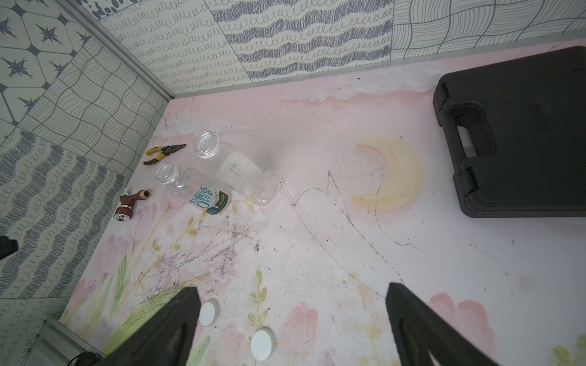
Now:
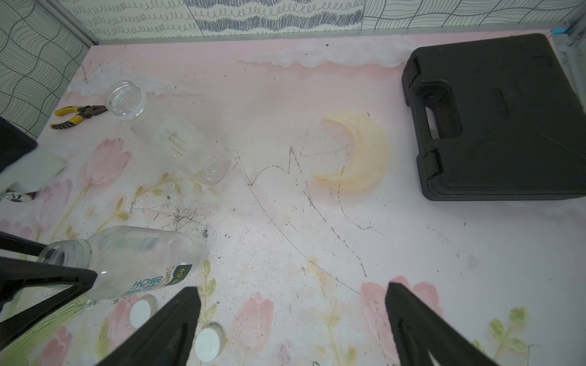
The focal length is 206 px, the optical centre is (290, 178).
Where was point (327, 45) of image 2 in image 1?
[358, 78]
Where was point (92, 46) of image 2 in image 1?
[170, 100]
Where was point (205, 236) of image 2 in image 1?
[257, 250]
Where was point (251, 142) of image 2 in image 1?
[293, 168]
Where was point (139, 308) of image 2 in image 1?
[206, 309]
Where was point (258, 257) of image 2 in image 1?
[303, 269]
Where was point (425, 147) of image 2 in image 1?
[459, 165]
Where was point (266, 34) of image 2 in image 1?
[303, 74]
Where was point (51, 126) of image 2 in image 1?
[143, 163]
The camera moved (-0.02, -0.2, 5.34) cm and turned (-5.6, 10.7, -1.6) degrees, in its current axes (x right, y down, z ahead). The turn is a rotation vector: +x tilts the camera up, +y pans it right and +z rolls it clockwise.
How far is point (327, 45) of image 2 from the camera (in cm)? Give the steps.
Same point in image 1: (358, 78)
Lens distortion: small, but non-square pixels can throw off triangulation
Depth ≈ 45.9 cm
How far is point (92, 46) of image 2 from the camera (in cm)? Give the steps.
Same point in image 1: (170, 100)
Lens distortion: small, but non-square pixels can throw off triangulation
Depth ≈ 61.5 cm
